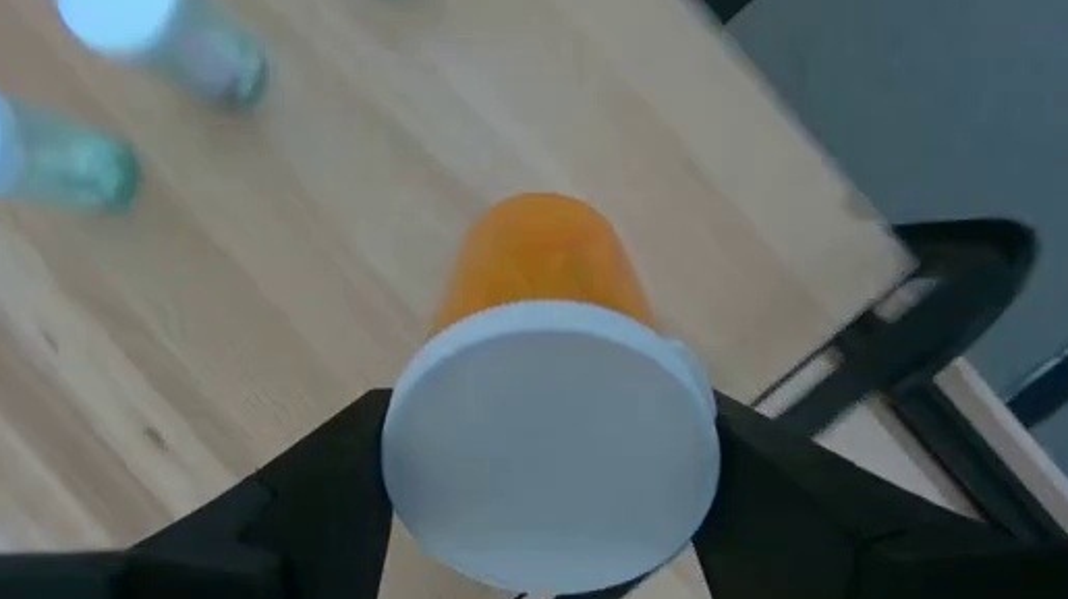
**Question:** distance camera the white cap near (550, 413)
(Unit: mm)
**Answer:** 86 mm

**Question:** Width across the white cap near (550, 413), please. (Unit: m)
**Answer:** 0.044 m

